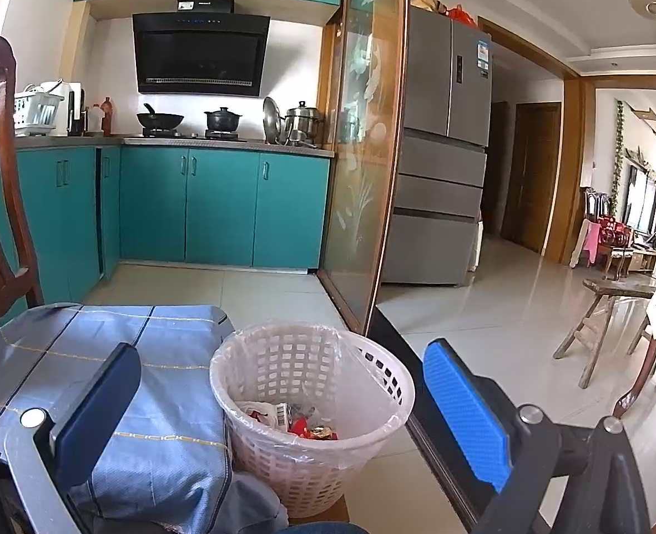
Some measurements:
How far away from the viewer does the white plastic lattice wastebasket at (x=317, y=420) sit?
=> 0.57 m
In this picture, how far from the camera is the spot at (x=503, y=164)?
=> 4.54 m
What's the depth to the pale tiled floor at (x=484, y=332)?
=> 1.74 m
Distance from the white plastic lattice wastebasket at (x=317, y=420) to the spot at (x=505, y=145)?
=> 5.18 m
